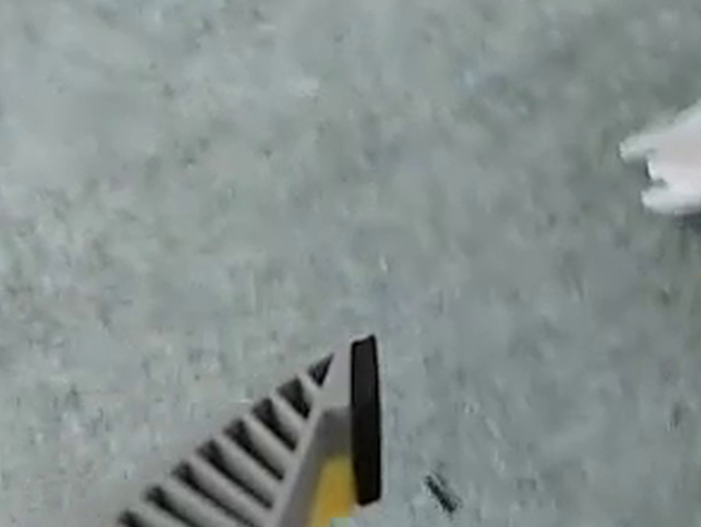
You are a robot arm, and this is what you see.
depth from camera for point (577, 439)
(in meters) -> 0.30m
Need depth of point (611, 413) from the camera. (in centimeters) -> 30cm
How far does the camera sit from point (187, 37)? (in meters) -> 0.35m
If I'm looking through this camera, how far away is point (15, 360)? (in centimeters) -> 34cm
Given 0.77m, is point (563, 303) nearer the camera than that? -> yes
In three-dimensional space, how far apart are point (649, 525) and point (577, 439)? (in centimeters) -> 3cm
